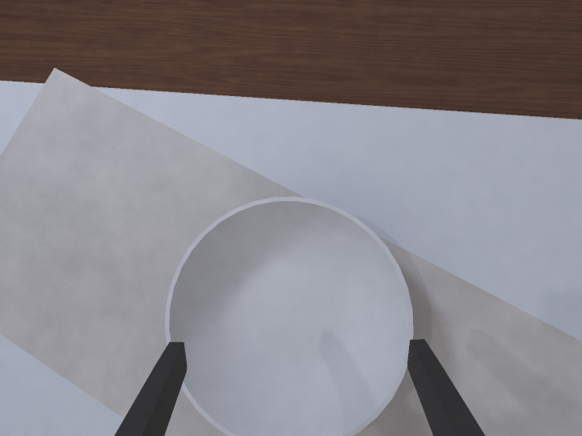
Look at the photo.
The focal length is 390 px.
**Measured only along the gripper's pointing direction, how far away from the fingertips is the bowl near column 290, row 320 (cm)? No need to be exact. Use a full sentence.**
Depth-wise, along the approach, the bowl near column 290, row 320 lies in front of the fingers by 10 centimeters.

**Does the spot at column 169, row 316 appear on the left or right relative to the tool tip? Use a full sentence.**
With respect to the fingers, the spot at column 169, row 316 is located on the left.

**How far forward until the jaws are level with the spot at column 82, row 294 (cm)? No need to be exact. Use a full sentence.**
Along the gripper's pointing direction, the spot at column 82, row 294 lies ahead of the fingertips by 13 centimeters.

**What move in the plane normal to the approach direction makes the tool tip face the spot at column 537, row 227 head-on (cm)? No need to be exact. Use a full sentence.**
The horizontal and vertical correction to target the spot at column 537, row 227 is 18 centimeters right and 1 centimeter up.

